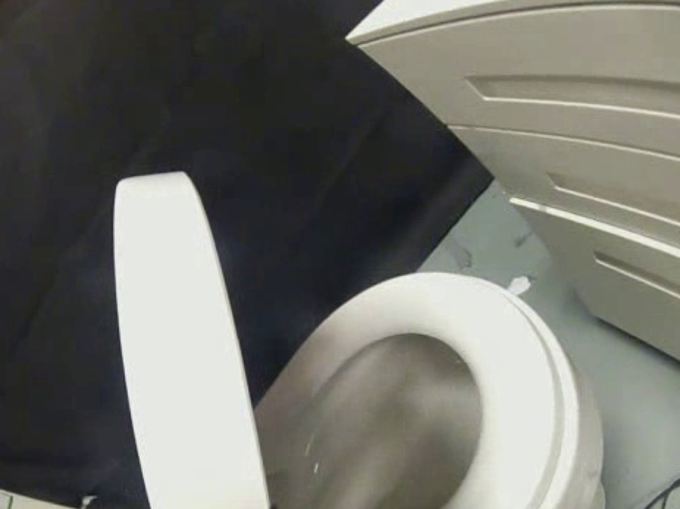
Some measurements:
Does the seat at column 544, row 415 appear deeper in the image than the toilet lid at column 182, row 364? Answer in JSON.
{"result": true}

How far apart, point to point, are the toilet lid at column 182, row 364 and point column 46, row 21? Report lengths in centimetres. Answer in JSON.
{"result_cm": 88.5}

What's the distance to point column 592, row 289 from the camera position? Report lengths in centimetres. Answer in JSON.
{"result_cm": 56.0}

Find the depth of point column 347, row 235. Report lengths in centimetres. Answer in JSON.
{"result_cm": 105.0}

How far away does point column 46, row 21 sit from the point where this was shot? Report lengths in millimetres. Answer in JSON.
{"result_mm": 653}

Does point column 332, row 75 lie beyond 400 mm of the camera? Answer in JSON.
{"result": true}

